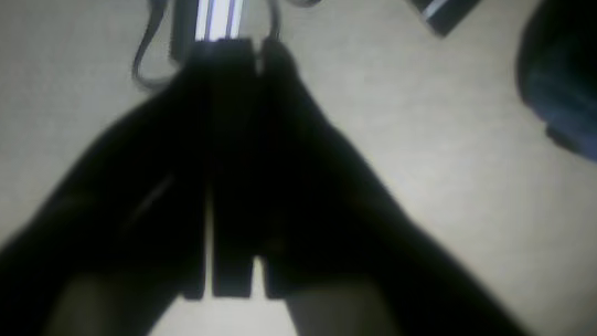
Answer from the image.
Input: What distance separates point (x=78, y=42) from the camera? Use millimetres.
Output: 769 mm from the camera.
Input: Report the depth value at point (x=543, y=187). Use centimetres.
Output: 142.8 cm, roughly.
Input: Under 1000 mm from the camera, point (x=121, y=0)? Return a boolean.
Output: true
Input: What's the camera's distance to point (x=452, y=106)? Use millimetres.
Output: Looks like 1162 mm.
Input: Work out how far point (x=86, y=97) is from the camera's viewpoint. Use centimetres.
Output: It's roughly 81.9 cm from the lens.
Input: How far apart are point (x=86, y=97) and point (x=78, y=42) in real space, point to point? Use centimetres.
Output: It's about 8.5 cm.
